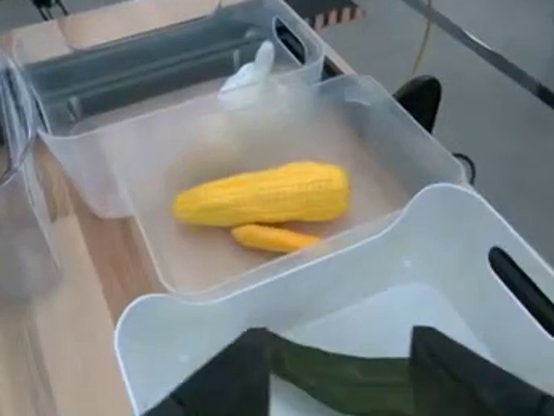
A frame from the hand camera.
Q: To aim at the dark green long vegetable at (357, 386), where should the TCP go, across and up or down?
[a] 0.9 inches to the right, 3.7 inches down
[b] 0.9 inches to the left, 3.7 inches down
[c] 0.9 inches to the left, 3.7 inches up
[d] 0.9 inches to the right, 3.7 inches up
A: [a]
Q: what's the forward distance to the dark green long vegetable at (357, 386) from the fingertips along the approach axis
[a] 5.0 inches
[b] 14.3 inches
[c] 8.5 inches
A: [a]
